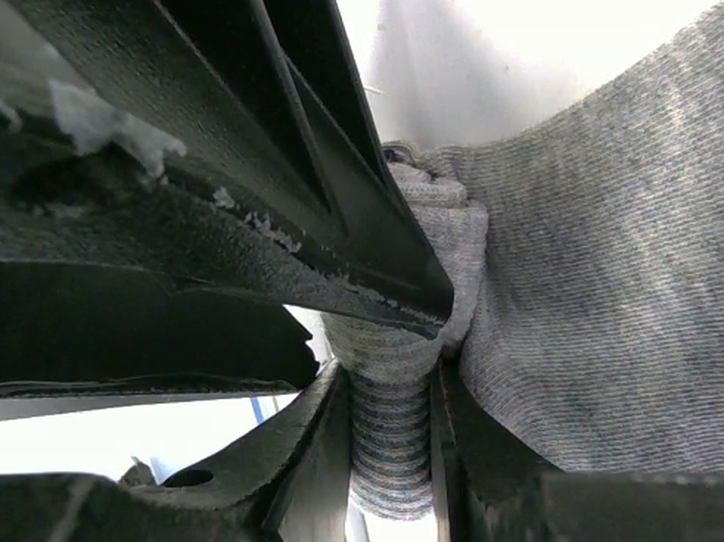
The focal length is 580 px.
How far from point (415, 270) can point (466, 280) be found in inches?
0.99

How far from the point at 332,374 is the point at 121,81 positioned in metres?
0.087

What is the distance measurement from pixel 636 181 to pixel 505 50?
1.37 inches

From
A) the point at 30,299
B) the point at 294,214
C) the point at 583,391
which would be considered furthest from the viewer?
the point at 583,391

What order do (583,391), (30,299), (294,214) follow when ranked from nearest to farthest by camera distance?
(294,214)
(30,299)
(583,391)

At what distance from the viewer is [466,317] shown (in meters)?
0.127

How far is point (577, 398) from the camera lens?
0.113 metres

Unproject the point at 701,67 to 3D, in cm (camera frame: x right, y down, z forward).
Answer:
(4.8, -2.9, 7.9)

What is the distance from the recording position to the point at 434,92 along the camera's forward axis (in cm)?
12.3

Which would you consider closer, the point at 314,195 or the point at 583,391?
the point at 314,195

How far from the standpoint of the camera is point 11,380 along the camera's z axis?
0.274 feet

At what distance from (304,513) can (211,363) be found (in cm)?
4.1

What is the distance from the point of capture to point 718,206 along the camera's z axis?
0.082m

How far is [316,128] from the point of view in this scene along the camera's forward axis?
0.089 metres

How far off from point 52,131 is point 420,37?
96 millimetres

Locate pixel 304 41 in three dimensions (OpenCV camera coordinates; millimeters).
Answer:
(-9, -35, 91)

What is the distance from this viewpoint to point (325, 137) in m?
0.091

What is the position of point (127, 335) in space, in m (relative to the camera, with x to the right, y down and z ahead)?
(-0.039, 0.011, 0.100)

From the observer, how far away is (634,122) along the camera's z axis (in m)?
0.089

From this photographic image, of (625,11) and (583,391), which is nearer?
(625,11)

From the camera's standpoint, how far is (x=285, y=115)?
0.076 m

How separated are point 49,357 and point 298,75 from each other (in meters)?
0.056

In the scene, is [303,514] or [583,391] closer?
[303,514]
